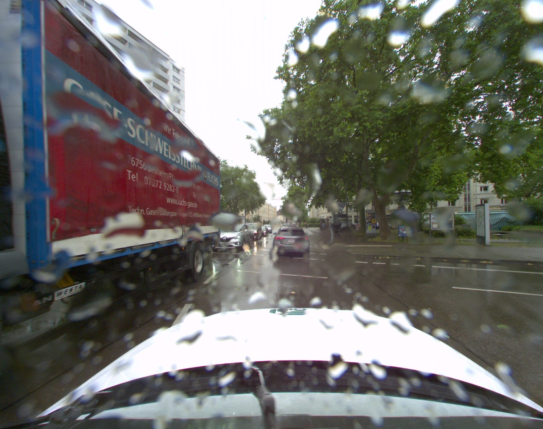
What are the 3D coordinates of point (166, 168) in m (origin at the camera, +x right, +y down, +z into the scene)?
(-2.00, -0.86, 4.54)

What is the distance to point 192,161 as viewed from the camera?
5.90 metres

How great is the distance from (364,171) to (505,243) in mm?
10541

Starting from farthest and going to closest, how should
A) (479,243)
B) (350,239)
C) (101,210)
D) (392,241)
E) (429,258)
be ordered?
(350,239), (392,241), (479,243), (429,258), (101,210)

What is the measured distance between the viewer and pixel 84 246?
8.66 feet

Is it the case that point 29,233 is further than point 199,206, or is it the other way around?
point 199,206

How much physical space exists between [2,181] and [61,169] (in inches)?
16.7

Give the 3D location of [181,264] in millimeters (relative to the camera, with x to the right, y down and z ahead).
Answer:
(-2199, 1229, 5728)

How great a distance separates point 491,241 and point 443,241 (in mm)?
2950

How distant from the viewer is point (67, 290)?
2394 mm

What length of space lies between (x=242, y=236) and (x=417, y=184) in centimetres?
1912

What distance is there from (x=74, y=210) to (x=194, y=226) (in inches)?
134

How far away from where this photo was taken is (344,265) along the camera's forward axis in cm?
848

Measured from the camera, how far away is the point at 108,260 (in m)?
3.01

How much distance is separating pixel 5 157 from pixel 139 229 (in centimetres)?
161

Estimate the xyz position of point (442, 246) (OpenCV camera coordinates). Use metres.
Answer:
(9.91, 1.86, 12.52)

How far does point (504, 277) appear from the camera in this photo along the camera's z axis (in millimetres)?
6168

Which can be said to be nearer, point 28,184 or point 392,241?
point 28,184

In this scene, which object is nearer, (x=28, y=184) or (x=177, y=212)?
(x=28, y=184)

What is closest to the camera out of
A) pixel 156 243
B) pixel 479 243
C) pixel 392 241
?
pixel 156 243

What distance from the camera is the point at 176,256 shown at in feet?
18.9

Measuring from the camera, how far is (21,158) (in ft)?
7.46

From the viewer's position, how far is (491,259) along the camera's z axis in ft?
28.8
